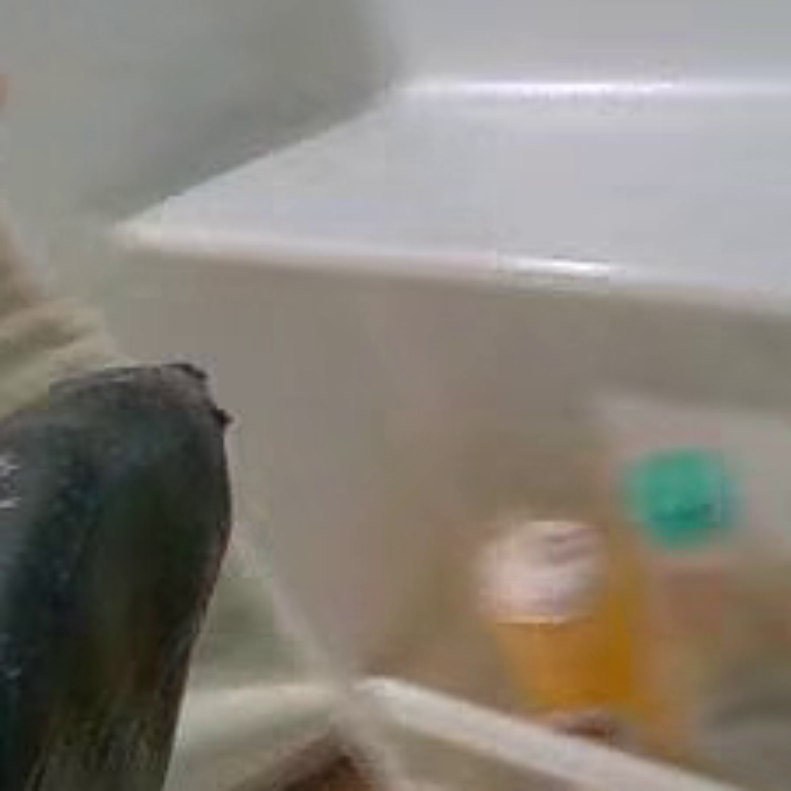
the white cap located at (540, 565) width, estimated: 35 mm
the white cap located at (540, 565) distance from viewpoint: 488 mm
